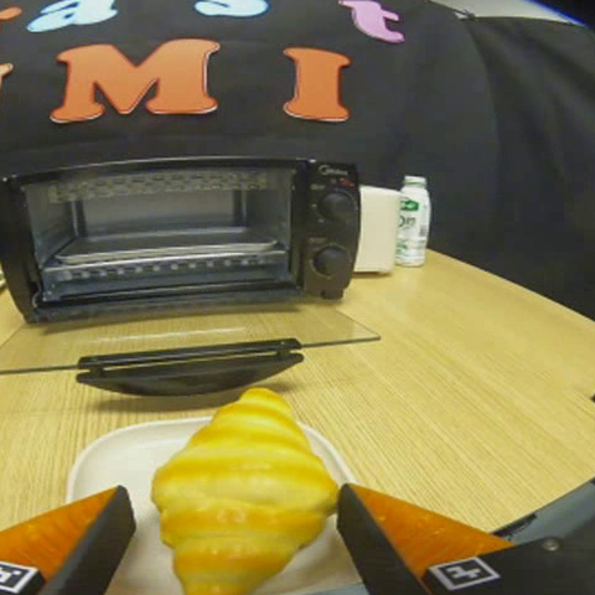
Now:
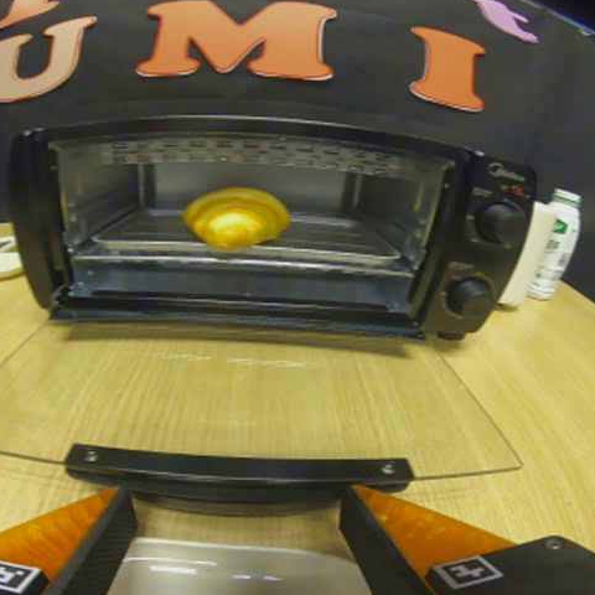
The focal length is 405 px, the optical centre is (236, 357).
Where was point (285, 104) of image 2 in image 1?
[179, 138]
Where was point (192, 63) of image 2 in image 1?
[98, 107]
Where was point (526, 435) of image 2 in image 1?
[402, 347]
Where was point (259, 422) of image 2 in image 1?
hidden
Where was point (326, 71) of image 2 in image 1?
[211, 103]
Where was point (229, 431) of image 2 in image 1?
hidden
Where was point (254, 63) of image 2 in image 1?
[150, 103]
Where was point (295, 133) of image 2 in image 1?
[191, 166]
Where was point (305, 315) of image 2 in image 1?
[216, 291]
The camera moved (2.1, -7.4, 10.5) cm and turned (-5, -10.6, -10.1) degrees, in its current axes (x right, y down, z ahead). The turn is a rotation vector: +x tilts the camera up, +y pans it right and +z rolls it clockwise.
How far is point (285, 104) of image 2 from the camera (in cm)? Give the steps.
Match in image 1: (179, 138)
Lens distortion: too large to triangulate
Estimated depth ≈ 60.9 cm
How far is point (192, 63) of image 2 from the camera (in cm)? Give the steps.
Match in image 1: (98, 107)
Lens distortion: too large to triangulate
Estimated depth ≈ 55.8 cm
